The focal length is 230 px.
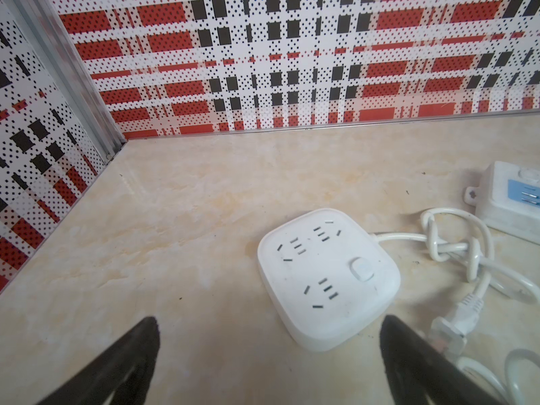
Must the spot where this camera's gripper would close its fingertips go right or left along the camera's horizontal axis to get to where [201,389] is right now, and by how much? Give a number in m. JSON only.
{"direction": "left", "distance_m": 0.048}

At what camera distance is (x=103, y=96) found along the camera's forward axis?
405mm

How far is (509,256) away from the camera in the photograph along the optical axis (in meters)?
0.217

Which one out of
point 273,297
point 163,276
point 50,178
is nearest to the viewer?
point 273,297

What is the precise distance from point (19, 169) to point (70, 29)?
211 mm

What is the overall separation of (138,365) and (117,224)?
242 mm

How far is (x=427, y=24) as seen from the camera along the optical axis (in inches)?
14.19

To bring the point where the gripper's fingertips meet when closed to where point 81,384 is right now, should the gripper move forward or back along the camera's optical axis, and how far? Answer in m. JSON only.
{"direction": "back", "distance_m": 0.034}

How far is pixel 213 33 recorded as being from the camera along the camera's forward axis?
1.167ft

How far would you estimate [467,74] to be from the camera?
0.413 m

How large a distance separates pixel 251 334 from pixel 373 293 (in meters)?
0.098

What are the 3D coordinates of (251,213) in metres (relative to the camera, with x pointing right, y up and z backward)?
(-0.021, -0.013, -0.273)

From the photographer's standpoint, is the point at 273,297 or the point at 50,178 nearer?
the point at 273,297

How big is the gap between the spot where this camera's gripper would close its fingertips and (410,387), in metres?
0.053

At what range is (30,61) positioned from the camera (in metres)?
0.315

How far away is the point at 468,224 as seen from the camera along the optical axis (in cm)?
24.3

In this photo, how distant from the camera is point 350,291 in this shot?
0.558 ft

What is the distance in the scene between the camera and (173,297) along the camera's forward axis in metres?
0.209

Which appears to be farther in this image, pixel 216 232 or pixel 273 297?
pixel 216 232

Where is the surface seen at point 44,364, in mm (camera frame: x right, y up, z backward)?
(-177, -119, -178)

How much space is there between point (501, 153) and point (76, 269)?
1.810ft

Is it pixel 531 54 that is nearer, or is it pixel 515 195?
pixel 515 195

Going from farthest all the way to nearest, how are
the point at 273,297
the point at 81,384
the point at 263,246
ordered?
1. the point at 263,246
2. the point at 273,297
3. the point at 81,384

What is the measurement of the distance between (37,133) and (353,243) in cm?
44.4

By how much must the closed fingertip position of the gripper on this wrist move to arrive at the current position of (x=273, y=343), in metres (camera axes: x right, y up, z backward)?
(0.003, -0.053, -0.082)

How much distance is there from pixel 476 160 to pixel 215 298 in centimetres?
37.5

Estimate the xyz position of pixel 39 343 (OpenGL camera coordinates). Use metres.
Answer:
(-0.192, -0.110, -0.189)
